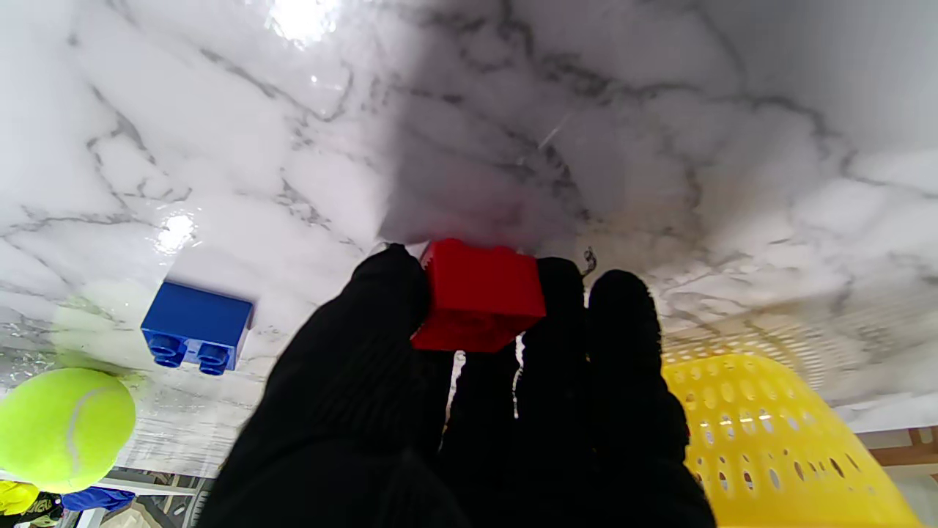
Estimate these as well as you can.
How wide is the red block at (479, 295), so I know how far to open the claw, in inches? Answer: The red block at (479, 295): about 1.3 inches.
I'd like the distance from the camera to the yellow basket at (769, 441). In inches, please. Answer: Roughly 5.4 inches.
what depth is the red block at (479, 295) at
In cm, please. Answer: 10.8 centimetres from the camera.
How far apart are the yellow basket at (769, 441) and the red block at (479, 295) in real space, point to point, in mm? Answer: About 117 millimetres apart.
